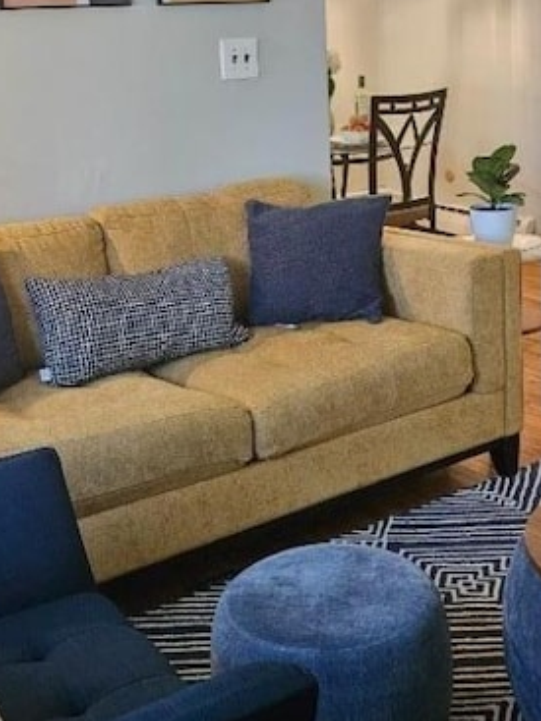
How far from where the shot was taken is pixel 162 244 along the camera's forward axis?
3.06 m

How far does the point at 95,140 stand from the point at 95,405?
102 cm

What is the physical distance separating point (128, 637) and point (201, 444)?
77 centimetres

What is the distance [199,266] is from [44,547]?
1.23 meters

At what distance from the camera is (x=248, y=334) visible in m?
2.99

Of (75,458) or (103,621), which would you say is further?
(75,458)

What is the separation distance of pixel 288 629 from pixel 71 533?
416 mm

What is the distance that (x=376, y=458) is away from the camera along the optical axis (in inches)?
110

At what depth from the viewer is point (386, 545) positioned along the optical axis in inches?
109

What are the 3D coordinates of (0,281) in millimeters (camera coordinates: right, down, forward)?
(-691, -207, 2774)

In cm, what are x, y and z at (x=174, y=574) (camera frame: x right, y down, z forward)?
(-23, 52, 268)

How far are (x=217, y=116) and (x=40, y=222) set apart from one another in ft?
2.36

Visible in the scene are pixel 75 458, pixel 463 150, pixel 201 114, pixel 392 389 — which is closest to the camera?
pixel 75 458

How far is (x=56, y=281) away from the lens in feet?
9.04

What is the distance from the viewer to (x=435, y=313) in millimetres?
2999

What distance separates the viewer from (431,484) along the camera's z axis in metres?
3.16

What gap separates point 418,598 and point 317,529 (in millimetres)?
984

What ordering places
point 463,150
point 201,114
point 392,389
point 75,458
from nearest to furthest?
point 75,458 < point 392,389 < point 201,114 < point 463,150

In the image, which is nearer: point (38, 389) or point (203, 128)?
point (38, 389)

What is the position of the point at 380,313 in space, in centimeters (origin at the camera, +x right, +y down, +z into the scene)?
(32, -14, 307)

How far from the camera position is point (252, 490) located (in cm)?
260

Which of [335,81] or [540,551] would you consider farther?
[335,81]

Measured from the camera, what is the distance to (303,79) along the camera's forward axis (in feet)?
11.5
